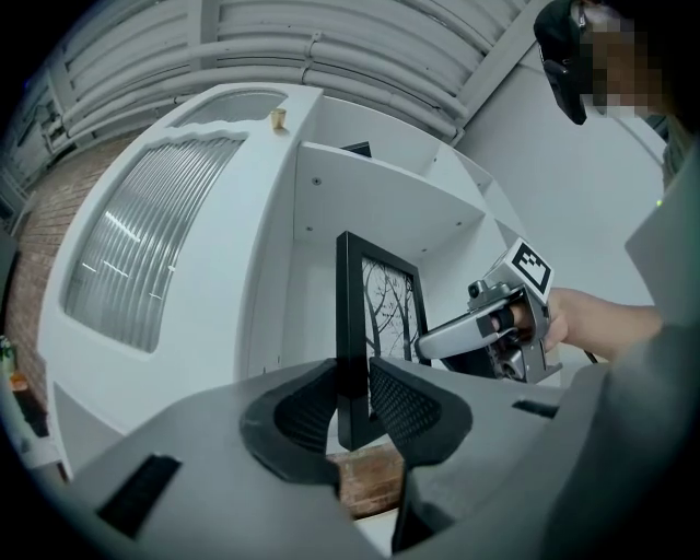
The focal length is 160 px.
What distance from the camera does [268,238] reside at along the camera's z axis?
128 millimetres

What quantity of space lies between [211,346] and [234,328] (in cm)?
1.8

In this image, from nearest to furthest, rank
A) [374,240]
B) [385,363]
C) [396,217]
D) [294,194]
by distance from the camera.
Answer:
[385,363]
[294,194]
[396,217]
[374,240]

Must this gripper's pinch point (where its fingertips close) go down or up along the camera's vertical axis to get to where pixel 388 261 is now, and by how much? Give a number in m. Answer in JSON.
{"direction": "up", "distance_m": 0.070}

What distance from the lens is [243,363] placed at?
83 millimetres

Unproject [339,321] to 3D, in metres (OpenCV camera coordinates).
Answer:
(-0.009, 0.030, 0.117)

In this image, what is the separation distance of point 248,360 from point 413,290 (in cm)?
16.1

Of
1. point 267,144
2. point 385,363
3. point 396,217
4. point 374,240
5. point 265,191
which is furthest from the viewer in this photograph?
point 374,240

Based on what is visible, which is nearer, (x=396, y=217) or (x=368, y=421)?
(x=368, y=421)

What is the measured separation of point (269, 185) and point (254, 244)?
0.061 m

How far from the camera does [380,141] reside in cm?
42.3

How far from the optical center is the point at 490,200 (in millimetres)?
511

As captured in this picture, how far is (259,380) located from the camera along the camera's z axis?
71 mm

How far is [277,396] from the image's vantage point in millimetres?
58

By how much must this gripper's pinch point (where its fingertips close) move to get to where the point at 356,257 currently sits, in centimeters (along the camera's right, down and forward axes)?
(-0.4, -7.1, 2.1)

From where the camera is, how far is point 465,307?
1.119 ft

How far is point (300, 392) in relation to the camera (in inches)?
2.66

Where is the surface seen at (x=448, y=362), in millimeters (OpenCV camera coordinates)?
(110, 94, 159)

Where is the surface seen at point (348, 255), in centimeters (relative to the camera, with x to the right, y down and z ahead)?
(-0.2, -1.9, 12.8)

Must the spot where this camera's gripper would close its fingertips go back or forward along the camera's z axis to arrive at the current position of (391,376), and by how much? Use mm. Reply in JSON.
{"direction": "back", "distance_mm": 24}

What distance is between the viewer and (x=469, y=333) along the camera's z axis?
13.3 centimetres

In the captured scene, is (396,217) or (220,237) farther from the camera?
(396,217)

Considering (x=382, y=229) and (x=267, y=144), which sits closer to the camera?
(x=267, y=144)

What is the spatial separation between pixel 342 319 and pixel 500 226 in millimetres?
468

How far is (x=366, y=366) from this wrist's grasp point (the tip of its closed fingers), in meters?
0.012

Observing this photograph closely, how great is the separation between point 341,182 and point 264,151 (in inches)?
5.31

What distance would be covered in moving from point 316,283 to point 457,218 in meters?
0.356
